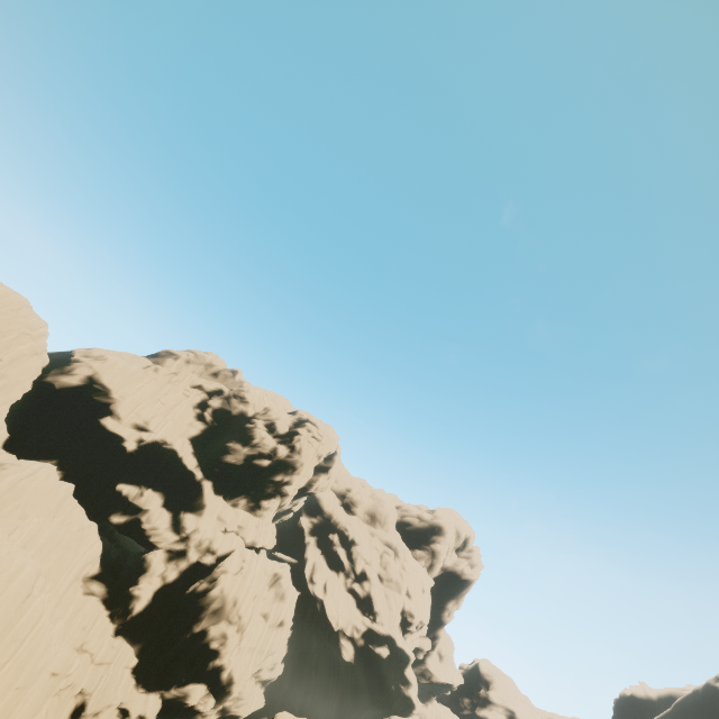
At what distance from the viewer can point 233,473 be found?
4775cm

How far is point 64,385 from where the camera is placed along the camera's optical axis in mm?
43188

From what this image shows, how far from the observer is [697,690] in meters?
60.5

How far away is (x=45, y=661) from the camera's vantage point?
26.0 meters

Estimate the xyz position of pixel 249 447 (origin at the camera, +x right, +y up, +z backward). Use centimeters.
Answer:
(-1506, -1213, -4944)

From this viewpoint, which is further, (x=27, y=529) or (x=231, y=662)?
(x=231, y=662)

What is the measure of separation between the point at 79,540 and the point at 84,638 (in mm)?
7932

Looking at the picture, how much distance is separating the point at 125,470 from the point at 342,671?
3913cm

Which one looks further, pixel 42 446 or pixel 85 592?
pixel 42 446

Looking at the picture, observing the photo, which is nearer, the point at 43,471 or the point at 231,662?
the point at 43,471

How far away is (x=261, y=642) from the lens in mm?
43094

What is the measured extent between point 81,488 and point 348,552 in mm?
41109

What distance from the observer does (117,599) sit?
34500 millimetres

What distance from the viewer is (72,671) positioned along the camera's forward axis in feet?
90.7

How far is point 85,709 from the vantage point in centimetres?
2877

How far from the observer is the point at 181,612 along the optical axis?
36.3 meters

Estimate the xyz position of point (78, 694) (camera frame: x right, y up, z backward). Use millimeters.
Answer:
(-22640, -26979, -28922)

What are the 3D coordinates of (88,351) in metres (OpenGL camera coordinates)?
(-38.09, 1.18, -50.47)

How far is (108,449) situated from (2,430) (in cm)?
978

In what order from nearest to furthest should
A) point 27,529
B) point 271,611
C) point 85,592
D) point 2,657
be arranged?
1. point 2,657
2. point 27,529
3. point 85,592
4. point 271,611

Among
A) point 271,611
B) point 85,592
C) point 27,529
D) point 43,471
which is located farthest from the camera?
point 271,611

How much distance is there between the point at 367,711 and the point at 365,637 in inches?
338

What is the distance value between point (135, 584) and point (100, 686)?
24.6 feet
